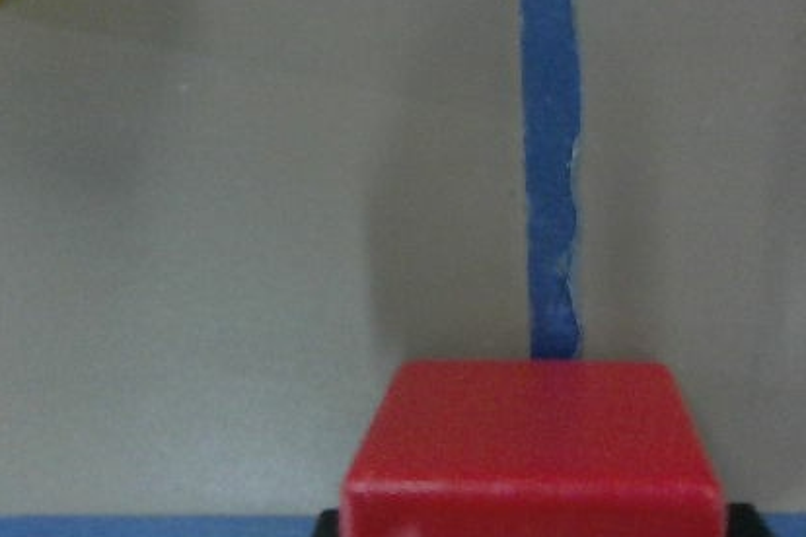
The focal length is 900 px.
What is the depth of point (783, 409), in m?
0.161
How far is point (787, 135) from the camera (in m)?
0.152
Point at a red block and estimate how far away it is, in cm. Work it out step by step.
Pixel: (534, 502)
Endpoints: (341, 527), (723, 527)
Apparent size = 723 - 341 = 382 px
Physical size: about 4.8 cm
Distance = focal length * physical size / apparent size = 900 * 4.8 / 382 = 11.3 cm
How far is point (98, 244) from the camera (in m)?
0.166
